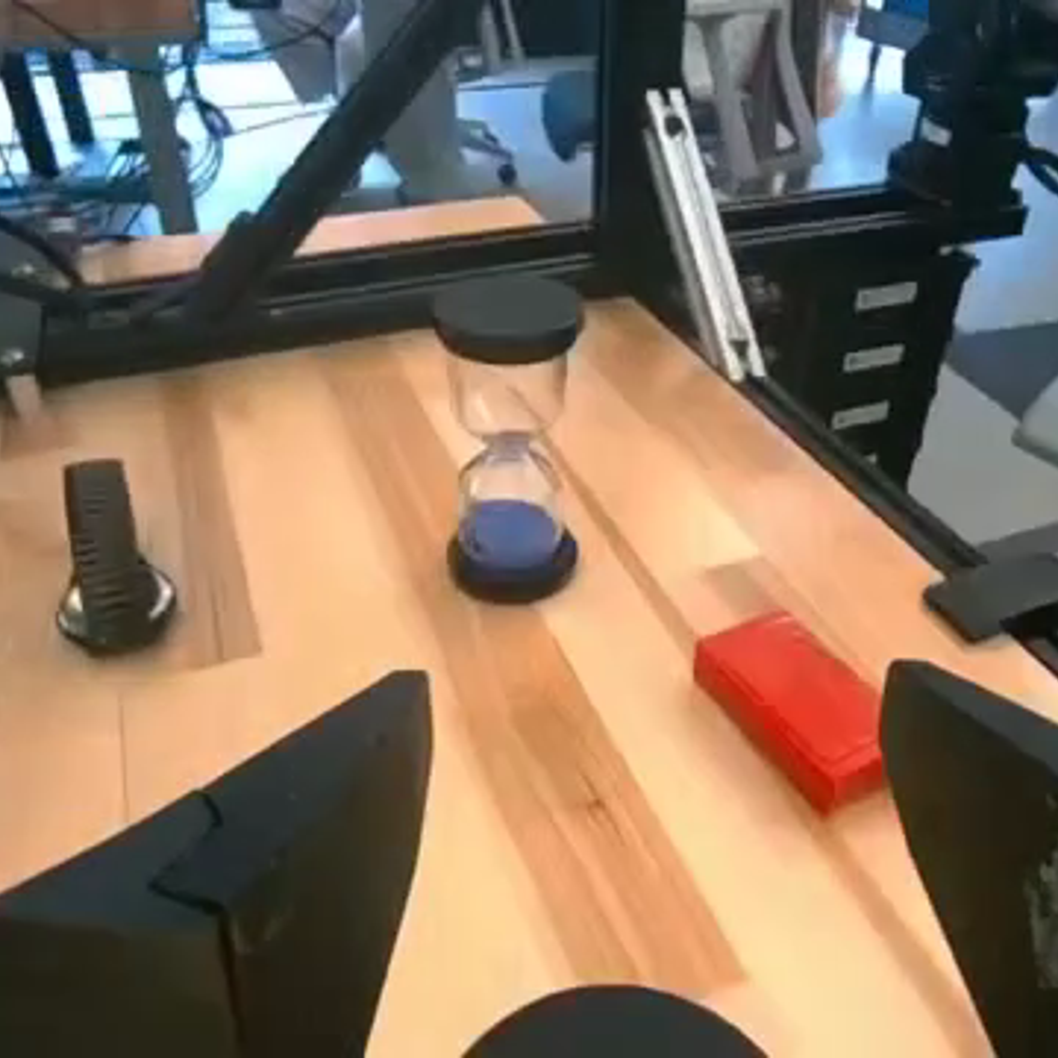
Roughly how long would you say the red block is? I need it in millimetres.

63 millimetres.

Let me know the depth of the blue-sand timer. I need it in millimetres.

305 millimetres.

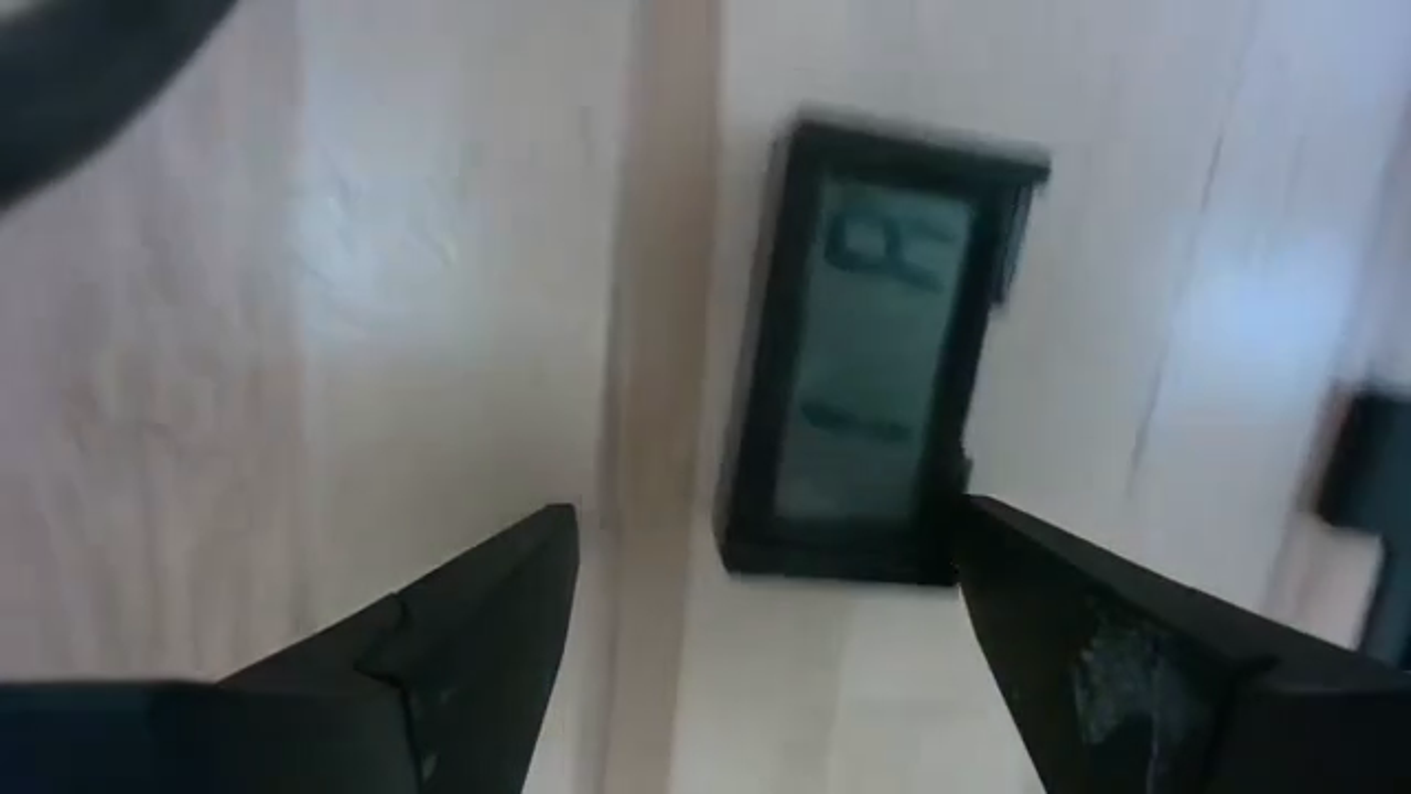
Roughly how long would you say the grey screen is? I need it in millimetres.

44 millimetres.

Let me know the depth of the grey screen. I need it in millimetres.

97 millimetres.

